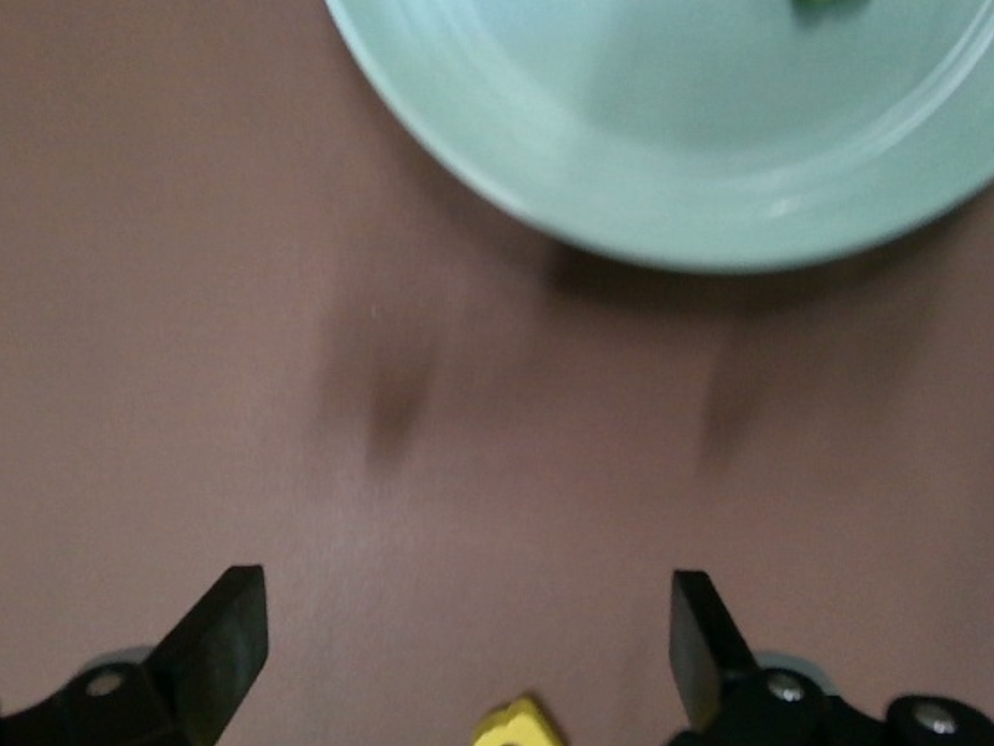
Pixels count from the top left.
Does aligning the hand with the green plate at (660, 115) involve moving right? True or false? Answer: True
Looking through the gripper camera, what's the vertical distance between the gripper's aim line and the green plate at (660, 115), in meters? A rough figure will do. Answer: Up 0.11 meters
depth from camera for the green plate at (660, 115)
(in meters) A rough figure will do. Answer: ~0.18 meters
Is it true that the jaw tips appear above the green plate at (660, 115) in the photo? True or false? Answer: False
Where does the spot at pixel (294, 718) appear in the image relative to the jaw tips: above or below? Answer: Below
